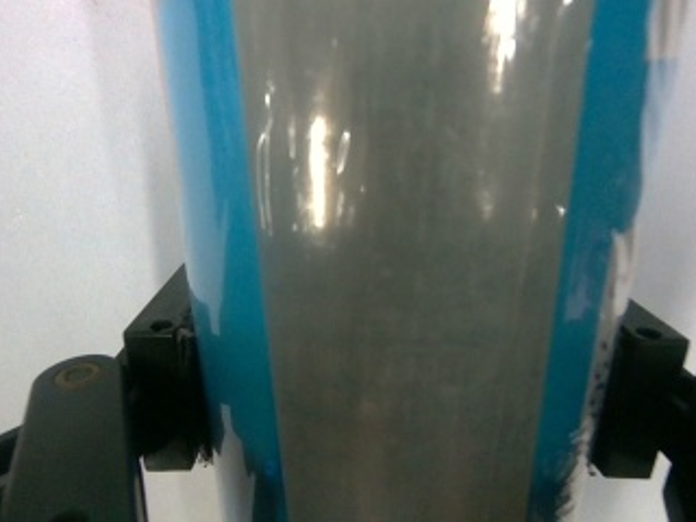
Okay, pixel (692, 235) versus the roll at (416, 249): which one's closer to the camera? roll at (416, 249)
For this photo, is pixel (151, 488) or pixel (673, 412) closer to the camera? pixel (673, 412)
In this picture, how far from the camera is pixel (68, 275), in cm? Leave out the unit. 9.8
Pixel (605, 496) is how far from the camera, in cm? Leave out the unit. 14.3
